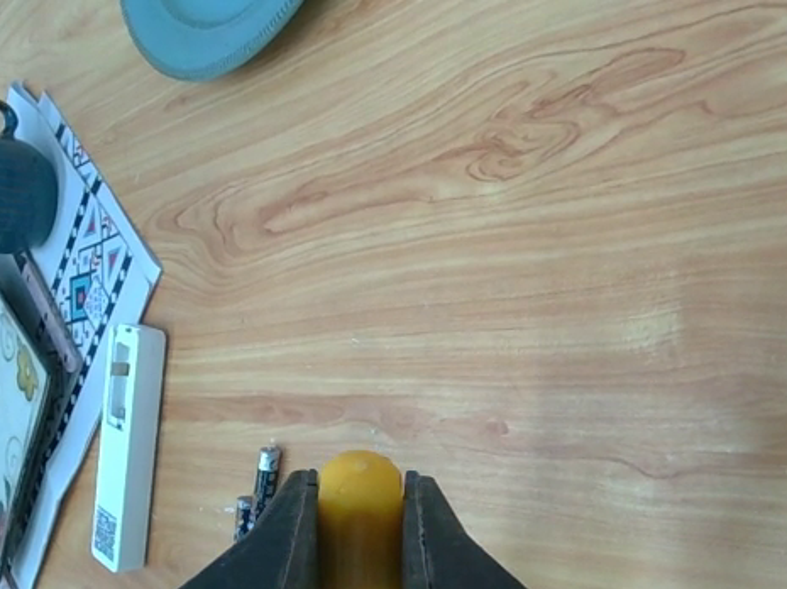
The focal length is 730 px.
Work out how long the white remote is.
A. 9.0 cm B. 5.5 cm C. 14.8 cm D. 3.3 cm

C.

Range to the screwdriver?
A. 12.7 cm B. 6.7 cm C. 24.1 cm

A.

